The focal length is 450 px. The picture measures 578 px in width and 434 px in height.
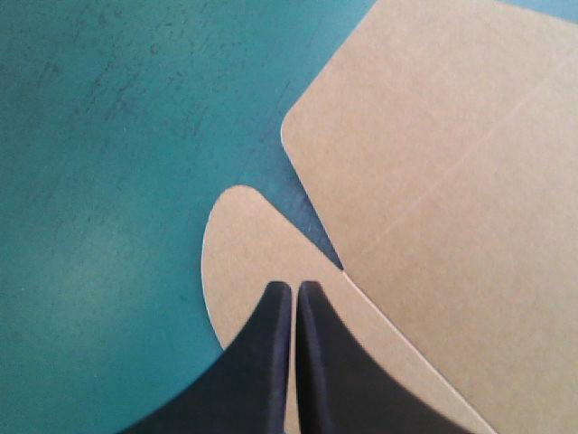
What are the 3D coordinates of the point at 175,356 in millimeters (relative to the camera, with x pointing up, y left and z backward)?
(-108, 75, -301)

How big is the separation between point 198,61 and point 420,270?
225mm

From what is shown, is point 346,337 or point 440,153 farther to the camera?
point 440,153

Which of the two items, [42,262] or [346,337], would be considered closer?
[346,337]

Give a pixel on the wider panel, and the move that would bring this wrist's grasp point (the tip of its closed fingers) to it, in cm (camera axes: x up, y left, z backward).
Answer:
[433, 163], offset (5.3, -9.2, -16.4)

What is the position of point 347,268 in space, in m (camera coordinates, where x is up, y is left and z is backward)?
(-0.048, -0.039, -0.292)

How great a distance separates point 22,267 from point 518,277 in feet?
1.101

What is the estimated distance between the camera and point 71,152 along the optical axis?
34.7 centimetres

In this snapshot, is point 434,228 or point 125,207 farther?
point 125,207

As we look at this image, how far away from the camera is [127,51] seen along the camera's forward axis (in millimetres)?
359

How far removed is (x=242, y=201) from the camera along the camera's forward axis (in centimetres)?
31.7

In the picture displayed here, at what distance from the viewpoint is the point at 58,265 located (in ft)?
1.077

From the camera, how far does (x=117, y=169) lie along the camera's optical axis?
0.338 meters

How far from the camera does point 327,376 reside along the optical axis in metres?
0.076

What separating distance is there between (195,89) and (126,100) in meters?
0.056

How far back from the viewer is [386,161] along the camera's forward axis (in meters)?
0.298

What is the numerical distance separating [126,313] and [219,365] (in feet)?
0.852

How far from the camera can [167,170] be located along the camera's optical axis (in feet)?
1.088
